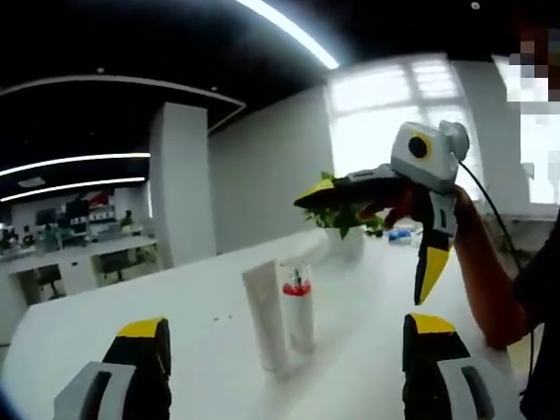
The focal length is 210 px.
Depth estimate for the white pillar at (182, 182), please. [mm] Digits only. 2547
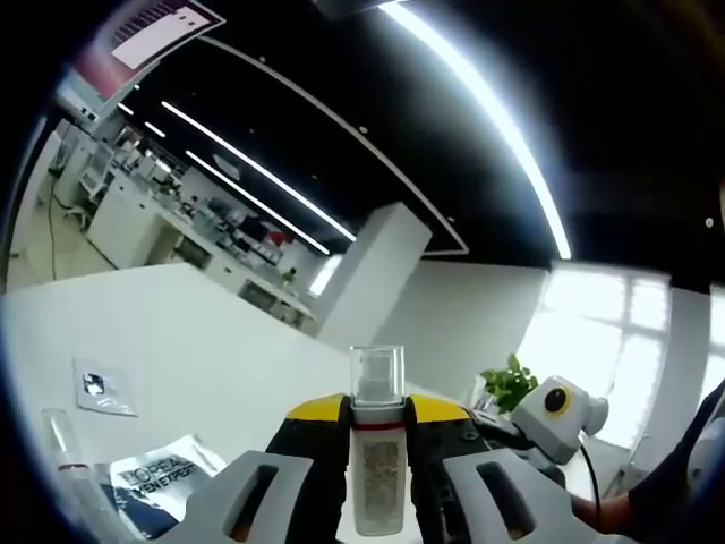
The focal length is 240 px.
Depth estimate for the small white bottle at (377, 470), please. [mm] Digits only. 102
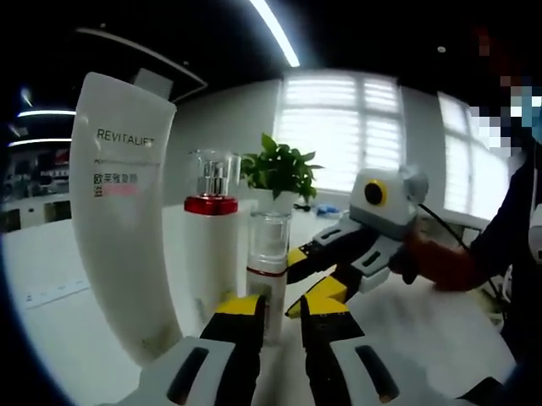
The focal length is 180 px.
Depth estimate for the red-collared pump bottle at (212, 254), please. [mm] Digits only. 127
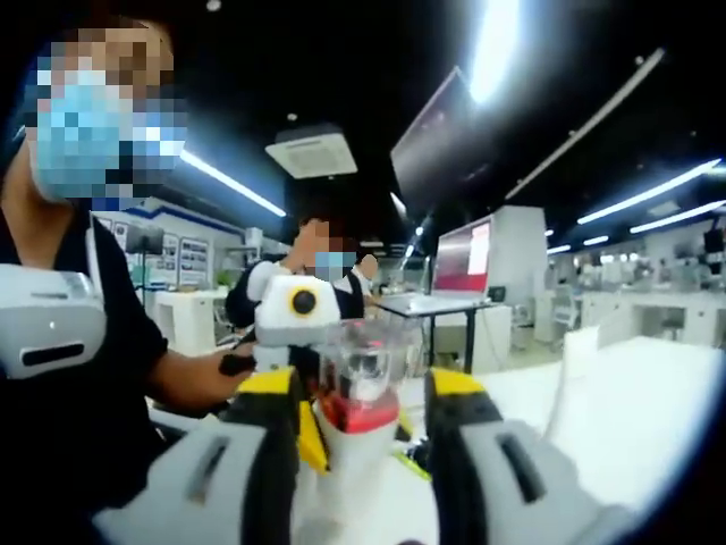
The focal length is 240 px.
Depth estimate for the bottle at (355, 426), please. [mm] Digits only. 97
